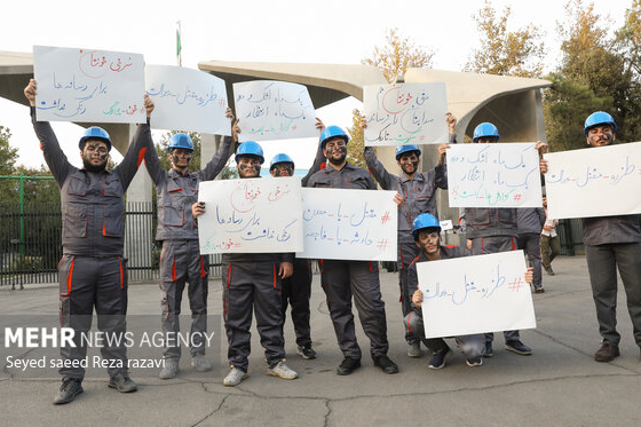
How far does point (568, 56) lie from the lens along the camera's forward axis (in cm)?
2439

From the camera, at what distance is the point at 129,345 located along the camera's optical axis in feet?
17.8

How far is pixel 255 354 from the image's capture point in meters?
4.90

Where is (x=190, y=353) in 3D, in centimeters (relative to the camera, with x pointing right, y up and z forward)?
(-131, -140, 463)

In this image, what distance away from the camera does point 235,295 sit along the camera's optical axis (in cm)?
398

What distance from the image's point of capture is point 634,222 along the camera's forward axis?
13.4 feet

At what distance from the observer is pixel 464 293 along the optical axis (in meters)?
3.86

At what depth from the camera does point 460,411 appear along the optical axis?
120 inches

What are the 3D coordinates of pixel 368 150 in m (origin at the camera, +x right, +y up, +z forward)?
(0.48, 0.64, 4.65)

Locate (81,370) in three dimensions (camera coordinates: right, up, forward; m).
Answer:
(-1.90, -1.25, 3.66)

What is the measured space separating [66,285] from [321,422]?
222cm

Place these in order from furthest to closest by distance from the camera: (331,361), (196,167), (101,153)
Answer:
1. (196,167)
2. (331,361)
3. (101,153)

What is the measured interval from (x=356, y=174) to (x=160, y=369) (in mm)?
2622

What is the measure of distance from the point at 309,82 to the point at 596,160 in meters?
12.3

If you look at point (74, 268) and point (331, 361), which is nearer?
point (74, 268)

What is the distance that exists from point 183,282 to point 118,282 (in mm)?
750

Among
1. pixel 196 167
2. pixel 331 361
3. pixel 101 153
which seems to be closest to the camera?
pixel 101 153

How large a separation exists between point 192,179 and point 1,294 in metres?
9.89

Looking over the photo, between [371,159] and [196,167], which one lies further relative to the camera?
[196,167]

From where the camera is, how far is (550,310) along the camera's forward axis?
6.59m

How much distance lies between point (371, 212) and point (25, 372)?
3577 millimetres

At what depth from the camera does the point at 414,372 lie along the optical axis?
156 inches

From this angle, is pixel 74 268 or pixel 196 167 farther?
pixel 196 167
